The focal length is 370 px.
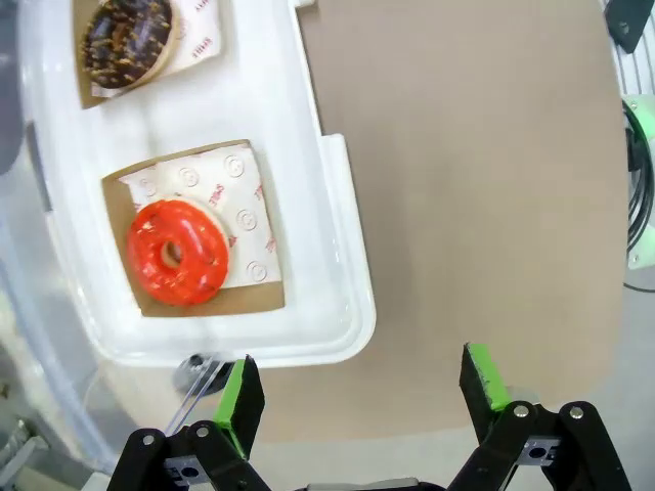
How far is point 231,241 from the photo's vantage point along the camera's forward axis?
29.5 centimetres

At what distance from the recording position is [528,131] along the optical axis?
0.823ft

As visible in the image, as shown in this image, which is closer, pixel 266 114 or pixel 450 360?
pixel 266 114

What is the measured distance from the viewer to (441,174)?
27.2 cm

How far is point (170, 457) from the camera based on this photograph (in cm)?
9.2

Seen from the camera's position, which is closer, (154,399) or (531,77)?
(531,77)

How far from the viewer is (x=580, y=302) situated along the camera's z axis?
0.290 m

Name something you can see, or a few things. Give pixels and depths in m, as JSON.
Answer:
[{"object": "red donut", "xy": [176, 254], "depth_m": 0.289}]

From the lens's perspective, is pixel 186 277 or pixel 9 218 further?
pixel 9 218

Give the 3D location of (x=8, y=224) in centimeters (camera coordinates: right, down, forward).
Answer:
(-37.6, -3.1, 32.2)

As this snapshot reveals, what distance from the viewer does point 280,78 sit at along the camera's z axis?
252 millimetres

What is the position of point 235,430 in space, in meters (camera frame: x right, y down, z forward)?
(-0.029, 0.058, 0.109)

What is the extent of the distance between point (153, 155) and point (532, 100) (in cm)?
31.3

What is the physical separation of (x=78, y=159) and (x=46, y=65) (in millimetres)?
116

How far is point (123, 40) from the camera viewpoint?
229 mm

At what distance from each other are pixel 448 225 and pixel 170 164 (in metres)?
0.231

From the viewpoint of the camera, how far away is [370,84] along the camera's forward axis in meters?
0.256

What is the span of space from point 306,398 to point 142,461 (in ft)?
0.952
